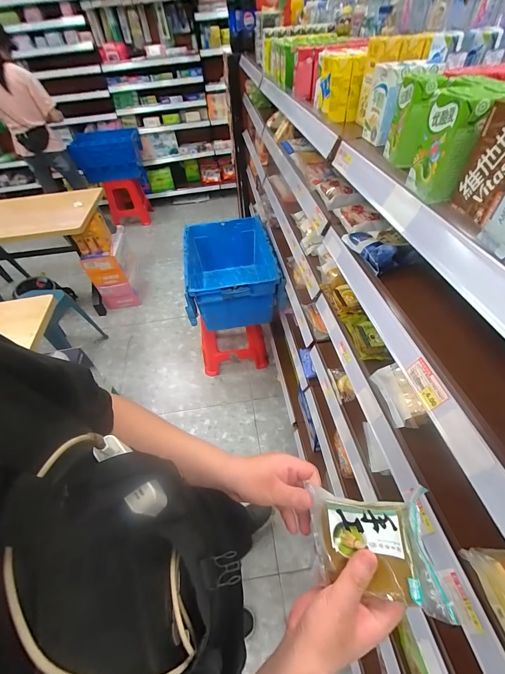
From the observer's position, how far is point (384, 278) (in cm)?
57.0

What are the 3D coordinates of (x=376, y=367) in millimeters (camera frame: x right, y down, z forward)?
(261, 65, 625)

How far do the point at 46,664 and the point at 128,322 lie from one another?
244.1 cm

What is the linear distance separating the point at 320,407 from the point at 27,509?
1.072m

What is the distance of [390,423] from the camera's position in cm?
57.5

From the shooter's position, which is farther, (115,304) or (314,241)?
(115,304)

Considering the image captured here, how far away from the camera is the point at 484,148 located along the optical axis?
31.3cm

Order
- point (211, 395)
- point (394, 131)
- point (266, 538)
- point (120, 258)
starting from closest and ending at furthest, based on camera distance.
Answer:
point (394, 131) → point (266, 538) → point (211, 395) → point (120, 258)

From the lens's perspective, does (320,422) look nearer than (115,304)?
Yes

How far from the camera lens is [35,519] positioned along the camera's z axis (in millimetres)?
201

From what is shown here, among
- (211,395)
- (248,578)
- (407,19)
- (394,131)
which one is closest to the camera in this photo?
(394,131)

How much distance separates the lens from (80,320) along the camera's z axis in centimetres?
235.3

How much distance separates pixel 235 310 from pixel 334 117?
0.859 meters

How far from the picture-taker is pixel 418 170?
38.9 cm

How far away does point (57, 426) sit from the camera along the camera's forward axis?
10.27 inches

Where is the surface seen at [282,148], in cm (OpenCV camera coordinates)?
(10.9, -69.0, 108.9)

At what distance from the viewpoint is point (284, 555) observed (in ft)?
4.261

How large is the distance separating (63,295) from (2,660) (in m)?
2.133

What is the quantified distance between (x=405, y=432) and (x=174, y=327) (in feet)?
6.557

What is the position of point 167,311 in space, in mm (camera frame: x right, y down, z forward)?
(-724, -218, 2520)

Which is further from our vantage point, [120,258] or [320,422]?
[120,258]

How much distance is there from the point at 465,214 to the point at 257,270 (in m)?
1.554

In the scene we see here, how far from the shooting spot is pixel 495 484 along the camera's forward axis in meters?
0.324
